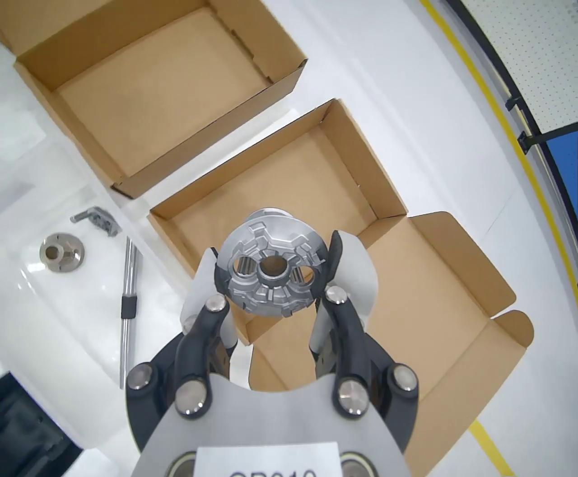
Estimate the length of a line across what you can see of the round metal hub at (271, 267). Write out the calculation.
Real span ≈ 5.5 cm
Edges: (246, 311), (300, 220)
Apparent span = sqrt((300 - 246)^2 + (311 - 220)^2) = 106 px
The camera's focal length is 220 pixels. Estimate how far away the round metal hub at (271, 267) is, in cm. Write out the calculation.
Distance from the camera = focal length * real span / apparent span = 220 * 5.5 / 106 = 11.4 cm
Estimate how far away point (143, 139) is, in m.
0.309
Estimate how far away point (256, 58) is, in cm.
34.5
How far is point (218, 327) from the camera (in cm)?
8.0
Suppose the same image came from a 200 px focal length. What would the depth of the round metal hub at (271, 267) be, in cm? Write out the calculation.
Distance from the camera = focal length * real span / apparent span = 200 * 5.5 / 106 = 10.4 cm
